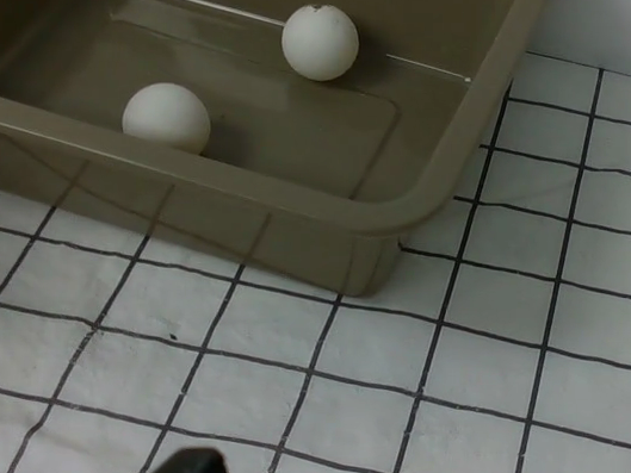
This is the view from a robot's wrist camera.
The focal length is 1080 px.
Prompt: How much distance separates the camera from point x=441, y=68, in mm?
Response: Close to 601 mm.

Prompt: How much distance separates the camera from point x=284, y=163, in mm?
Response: Close to 555 mm.

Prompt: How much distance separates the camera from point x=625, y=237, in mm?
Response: Close to 518 mm.

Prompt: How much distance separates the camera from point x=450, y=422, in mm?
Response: Close to 452 mm.

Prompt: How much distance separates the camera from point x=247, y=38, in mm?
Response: Close to 620 mm.

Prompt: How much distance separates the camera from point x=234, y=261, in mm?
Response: Close to 511 mm.

